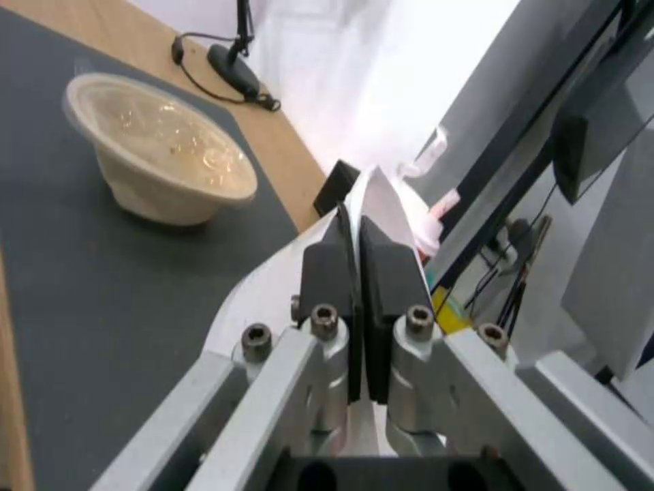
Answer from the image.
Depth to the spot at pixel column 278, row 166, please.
721 mm

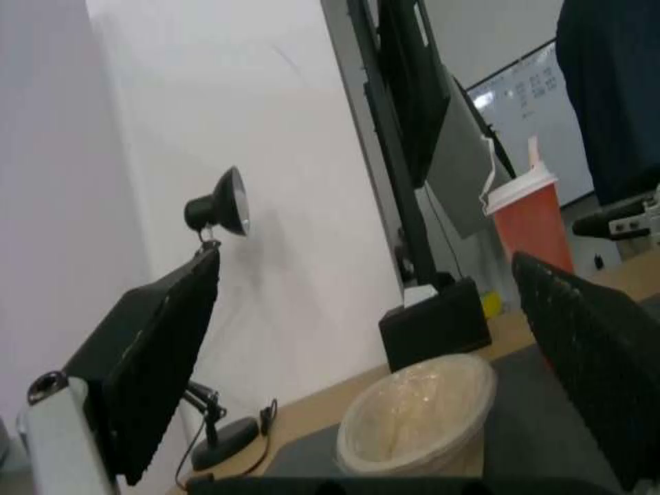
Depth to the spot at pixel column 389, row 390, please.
415 mm

